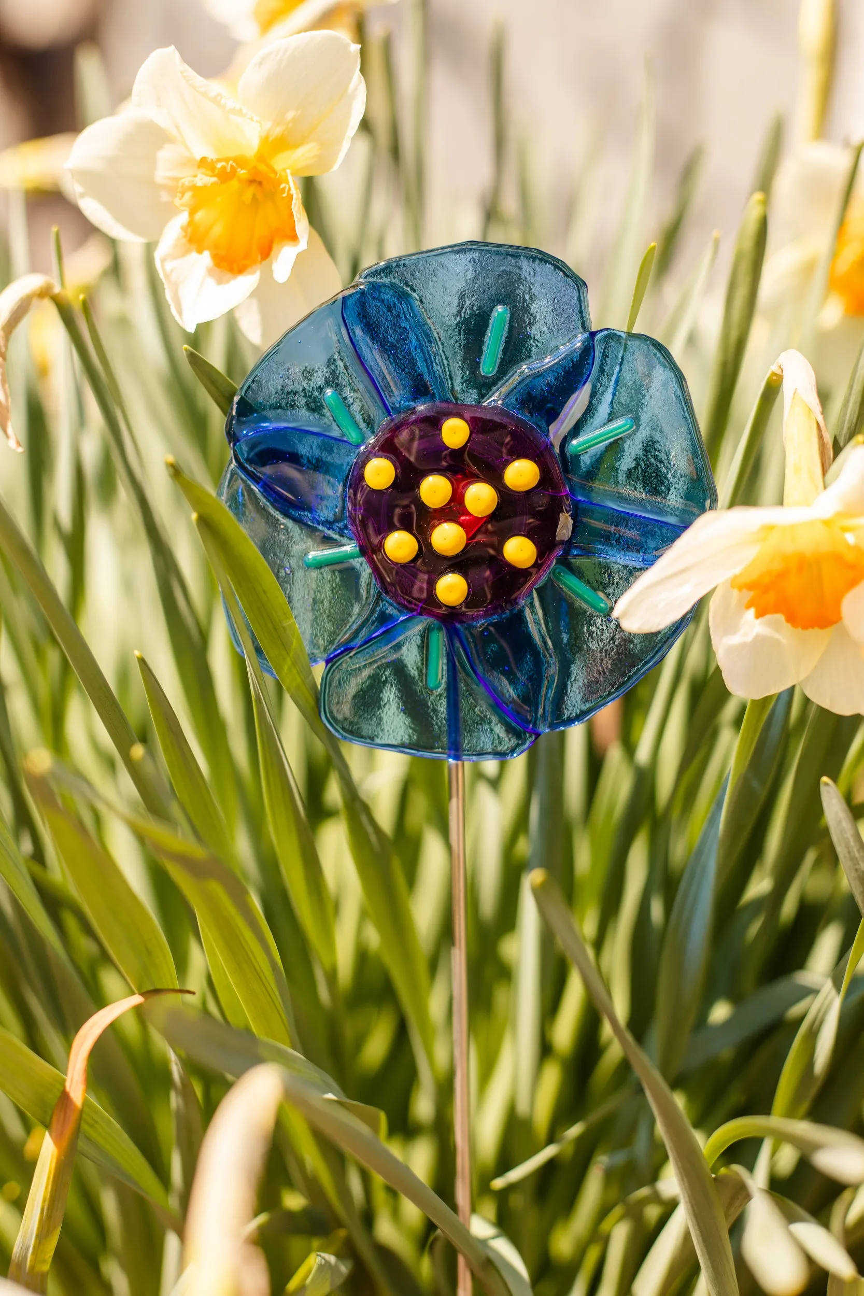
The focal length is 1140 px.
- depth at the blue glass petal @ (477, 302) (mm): 268
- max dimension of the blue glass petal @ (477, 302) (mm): 55
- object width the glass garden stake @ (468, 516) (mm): 111
